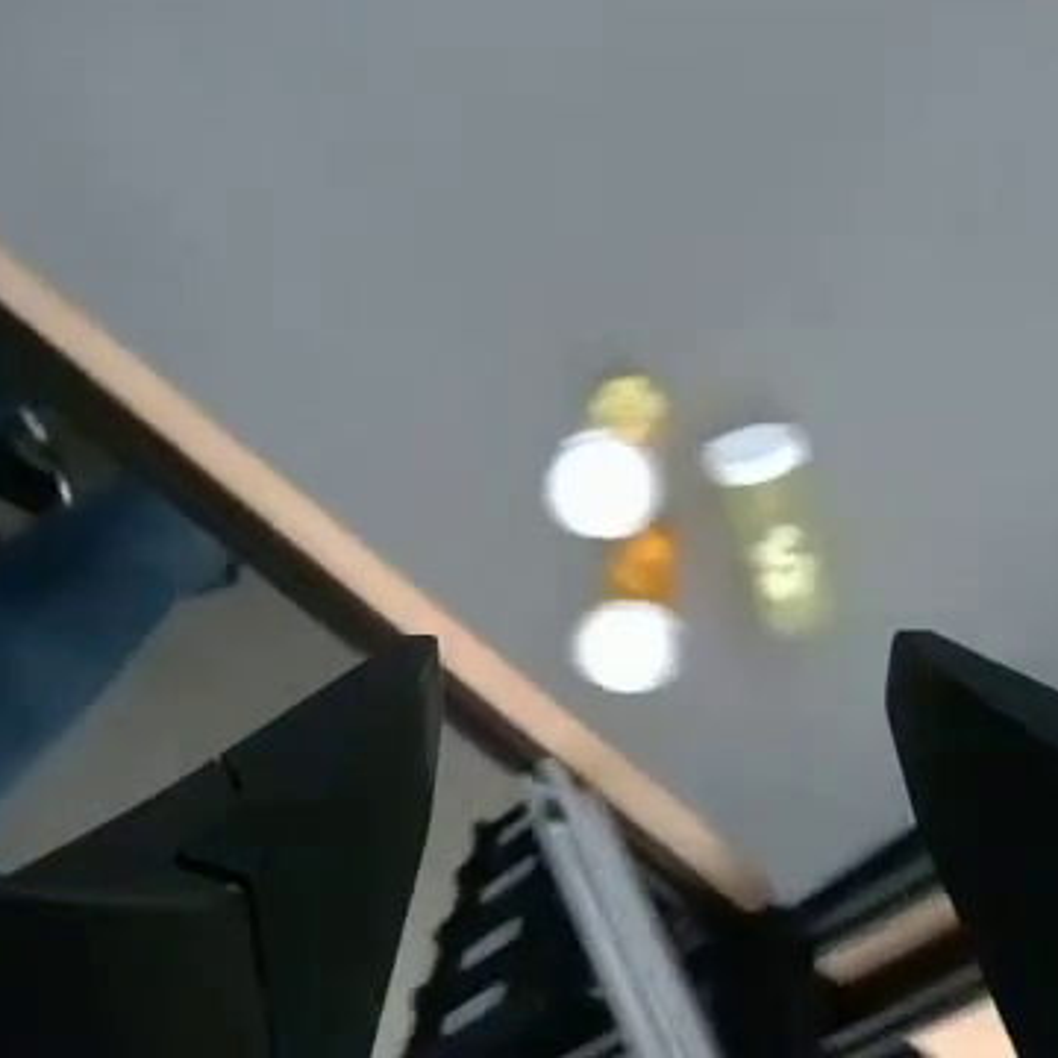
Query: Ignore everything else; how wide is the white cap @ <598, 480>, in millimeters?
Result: 27 millimeters
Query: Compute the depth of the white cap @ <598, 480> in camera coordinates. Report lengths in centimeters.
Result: 23.4 centimeters
